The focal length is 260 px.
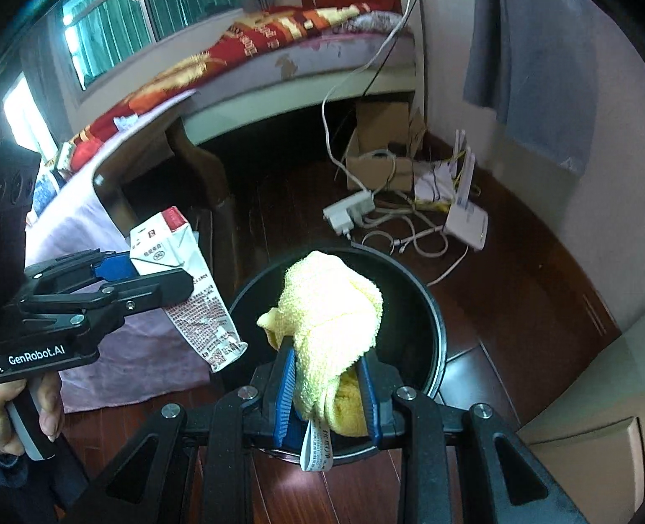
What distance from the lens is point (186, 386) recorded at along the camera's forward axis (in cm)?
44.1

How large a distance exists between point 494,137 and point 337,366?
773mm

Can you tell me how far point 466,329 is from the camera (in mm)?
444

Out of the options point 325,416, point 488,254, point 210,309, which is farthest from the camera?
point 488,254

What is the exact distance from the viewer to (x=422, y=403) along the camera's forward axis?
0.222ft

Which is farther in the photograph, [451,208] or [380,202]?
[380,202]

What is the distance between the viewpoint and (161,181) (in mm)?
686

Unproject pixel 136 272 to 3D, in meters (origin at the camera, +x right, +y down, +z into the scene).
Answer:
(-0.129, 0.005, 0.144)

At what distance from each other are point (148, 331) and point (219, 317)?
21.5cm

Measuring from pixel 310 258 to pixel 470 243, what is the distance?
54.4 centimetres

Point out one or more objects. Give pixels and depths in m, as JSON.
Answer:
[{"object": "open cardboard box", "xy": [380, 161], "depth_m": 0.682}, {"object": "white router", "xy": [466, 219], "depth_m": 0.570}, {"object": "dark wooden floor", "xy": [510, 290], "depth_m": 0.471}, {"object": "white power strip", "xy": [349, 211], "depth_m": 0.648}, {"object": "bunched pale yellow terry cloth", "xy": [326, 311], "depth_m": 0.107}]

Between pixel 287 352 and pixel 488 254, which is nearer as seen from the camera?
pixel 287 352

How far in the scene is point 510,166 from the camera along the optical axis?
534 mm

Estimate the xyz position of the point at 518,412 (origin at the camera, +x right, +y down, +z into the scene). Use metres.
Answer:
(0.366, 0.273, 0.310)

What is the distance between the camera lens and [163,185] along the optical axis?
700mm

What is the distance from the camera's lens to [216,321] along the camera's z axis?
0.15 metres

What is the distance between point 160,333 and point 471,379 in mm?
520

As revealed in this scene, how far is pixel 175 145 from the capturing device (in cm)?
53.0
